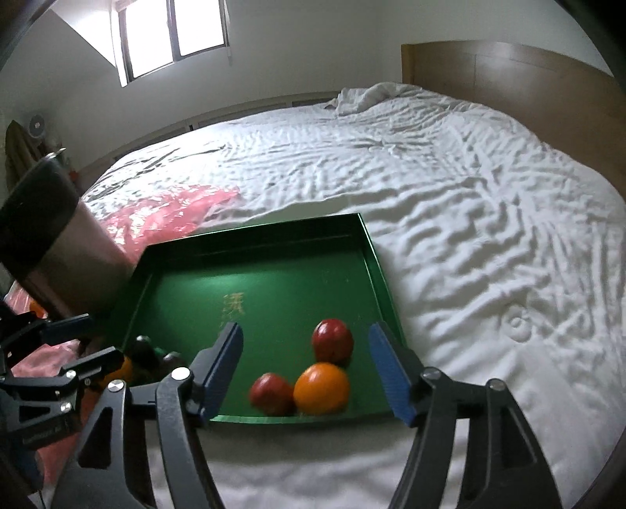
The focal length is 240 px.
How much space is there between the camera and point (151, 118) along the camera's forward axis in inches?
54.58

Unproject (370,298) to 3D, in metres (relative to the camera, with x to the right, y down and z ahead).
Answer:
(0.064, 0.035, 0.231)

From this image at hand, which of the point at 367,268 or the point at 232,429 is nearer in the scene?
the point at 232,429

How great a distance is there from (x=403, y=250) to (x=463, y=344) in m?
0.130

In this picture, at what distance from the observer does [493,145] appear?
404 millimetres

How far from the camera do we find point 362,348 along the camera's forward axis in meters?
0.194

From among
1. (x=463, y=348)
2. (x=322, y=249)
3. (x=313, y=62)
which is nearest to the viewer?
(x=463, y=348)

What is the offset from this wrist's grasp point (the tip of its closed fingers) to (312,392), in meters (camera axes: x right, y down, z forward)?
(0.003, 0.049, 0.014)

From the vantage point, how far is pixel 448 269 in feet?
0.755

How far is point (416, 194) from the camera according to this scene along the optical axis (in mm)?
327

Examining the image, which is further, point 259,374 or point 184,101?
point 184,101

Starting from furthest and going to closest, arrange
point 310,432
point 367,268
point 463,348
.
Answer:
point 367,268 → point 463,348 → point 310,432

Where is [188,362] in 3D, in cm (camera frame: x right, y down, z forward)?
(-11.2, 9.5, 19.7)

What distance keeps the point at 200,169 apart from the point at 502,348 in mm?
691

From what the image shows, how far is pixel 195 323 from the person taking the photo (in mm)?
230

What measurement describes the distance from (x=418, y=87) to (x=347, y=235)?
3.100 feet

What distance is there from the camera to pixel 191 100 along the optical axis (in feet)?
4.565

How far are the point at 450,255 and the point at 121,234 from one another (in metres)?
0.546

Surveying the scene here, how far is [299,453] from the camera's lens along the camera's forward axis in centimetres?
13.0

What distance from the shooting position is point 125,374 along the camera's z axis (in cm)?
16.3

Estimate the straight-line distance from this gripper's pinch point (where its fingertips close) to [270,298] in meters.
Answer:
0.122

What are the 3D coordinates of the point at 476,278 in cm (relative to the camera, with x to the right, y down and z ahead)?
(18.5, 1.8, 21.4)

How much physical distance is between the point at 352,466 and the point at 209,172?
60.9cm

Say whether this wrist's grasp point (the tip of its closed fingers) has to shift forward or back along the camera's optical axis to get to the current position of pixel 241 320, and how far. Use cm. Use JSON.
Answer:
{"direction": "forward", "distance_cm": 9.9}

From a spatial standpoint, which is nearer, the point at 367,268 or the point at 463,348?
the point at 463,348

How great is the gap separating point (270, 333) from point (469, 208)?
1.028 ft

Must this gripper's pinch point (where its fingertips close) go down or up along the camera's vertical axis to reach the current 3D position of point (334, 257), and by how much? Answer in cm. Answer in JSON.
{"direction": "up", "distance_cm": 4.3}
